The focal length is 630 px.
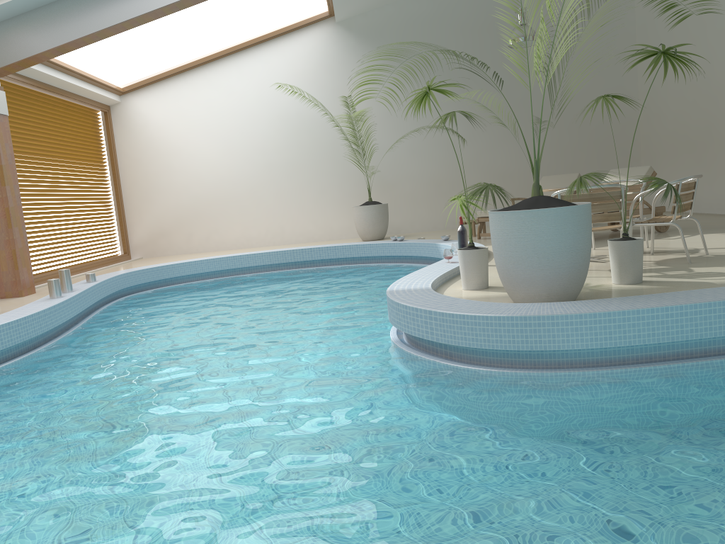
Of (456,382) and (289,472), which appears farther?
(456,382)

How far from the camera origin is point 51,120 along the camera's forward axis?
404 inches

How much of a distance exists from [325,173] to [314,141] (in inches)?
25.5

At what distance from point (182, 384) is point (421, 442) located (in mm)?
1914

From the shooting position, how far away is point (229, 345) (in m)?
5.04

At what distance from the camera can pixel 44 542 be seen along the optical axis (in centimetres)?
218

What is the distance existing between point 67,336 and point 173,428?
345 cm

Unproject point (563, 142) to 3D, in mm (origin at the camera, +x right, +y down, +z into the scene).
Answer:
(3920, -2523, 12261)

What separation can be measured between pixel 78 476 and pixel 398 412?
1.48 meters

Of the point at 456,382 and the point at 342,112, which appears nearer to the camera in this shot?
the point at 456,382

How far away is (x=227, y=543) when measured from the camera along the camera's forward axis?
206 cm

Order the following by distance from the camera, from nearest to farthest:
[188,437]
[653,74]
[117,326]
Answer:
[188,437]
[117,326]
[653,74]

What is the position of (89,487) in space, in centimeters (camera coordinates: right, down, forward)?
(-113, 89, 259)

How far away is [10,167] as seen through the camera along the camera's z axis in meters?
7.59

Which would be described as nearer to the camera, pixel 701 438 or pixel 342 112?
pixel 701 438

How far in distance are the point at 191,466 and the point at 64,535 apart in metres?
0.60

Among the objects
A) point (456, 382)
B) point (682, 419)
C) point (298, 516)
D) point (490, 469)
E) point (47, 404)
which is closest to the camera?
point (298, 516)

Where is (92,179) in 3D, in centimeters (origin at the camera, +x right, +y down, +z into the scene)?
(-501, -171, 1164)

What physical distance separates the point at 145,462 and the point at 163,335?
119 inches

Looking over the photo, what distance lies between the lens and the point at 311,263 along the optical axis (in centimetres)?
1025

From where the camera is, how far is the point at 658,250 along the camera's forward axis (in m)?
6.35

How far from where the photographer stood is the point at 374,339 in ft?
15.6

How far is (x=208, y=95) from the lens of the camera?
479 inches
